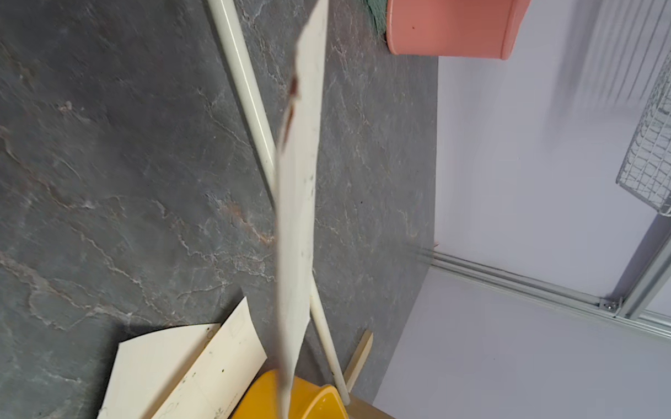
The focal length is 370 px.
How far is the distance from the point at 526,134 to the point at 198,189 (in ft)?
2.067

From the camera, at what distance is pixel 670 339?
2.759 feet

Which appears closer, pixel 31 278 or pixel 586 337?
pixel 31 278

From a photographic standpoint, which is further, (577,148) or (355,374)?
(577,148)

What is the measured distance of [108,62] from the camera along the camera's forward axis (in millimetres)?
165

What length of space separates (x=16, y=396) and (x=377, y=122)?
41.8 centimetres

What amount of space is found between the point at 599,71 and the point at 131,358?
68.0cm

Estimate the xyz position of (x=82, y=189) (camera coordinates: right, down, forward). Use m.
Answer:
(-0.122, -0.009, 0.163)

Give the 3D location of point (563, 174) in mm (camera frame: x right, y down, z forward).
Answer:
(386, -53, 731)

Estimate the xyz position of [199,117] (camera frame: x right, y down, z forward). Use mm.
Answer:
(-84, -52, 220)

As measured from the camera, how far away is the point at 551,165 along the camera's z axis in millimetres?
729

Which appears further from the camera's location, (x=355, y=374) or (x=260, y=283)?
(x=355, y=374)

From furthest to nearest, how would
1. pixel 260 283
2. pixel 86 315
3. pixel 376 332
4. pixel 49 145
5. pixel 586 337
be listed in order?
pixel 586 337 > pixel 376 332 > pixel 260 283 > pixel 86 315 > pixel 49 145

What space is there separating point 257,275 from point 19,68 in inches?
8.37

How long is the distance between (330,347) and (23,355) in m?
0.330

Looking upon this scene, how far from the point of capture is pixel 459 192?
850 mm

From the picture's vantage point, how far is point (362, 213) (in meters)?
0.489

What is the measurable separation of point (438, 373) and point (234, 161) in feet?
2.468

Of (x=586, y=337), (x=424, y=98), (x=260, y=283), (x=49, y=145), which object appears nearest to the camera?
(x=49, y=145)

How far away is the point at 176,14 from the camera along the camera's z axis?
0.194 metres

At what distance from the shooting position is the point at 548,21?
58.4 cm

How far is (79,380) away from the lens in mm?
177

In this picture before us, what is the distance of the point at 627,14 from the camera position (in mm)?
551
